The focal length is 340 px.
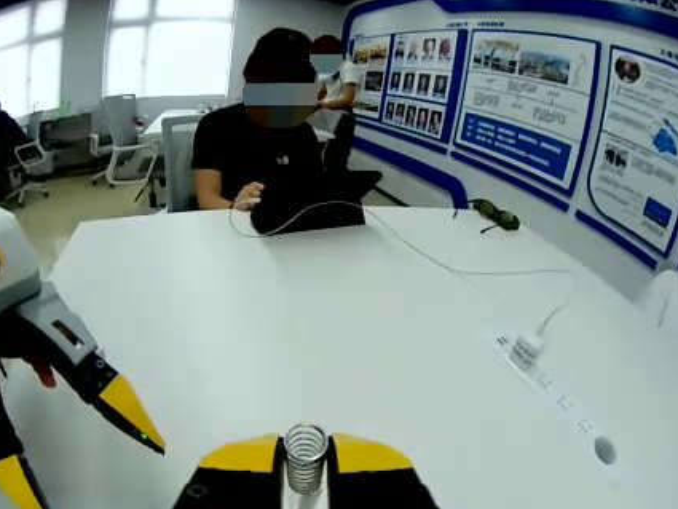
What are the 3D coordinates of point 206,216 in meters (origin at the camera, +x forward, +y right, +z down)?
(0.614, -0.254, -0.077)

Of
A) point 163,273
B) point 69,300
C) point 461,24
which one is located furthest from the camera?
point 461,24

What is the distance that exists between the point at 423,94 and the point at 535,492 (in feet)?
10.741

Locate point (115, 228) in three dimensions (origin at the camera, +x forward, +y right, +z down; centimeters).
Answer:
(51.4, -40.3, -5.4)

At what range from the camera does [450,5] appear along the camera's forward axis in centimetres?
233.1

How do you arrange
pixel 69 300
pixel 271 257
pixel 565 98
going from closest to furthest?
pixel 69 300, pixel 271 257, pixel 565 98

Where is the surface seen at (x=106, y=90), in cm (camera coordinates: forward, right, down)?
(319.0, -291.1, -221.2)

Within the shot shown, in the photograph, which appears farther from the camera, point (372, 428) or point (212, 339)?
point (212, 339)

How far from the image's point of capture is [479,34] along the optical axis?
2146 millimetres

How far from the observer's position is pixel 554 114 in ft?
5.726

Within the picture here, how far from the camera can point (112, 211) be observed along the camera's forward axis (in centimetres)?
239.3

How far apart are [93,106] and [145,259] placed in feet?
14.246

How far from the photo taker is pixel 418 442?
0.254 m

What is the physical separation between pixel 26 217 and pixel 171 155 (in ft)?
8.222

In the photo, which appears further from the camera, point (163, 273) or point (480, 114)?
point (480, 114)

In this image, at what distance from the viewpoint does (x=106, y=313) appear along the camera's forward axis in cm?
32.1

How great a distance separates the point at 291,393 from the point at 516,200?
238.2cm

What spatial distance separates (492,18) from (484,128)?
0.967 meters

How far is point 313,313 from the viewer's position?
0.398m

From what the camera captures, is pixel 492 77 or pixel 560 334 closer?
pixel 560 334

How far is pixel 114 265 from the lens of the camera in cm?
41.2

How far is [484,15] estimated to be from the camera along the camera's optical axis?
2044 mm

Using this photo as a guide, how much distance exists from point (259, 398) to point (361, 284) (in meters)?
0.243
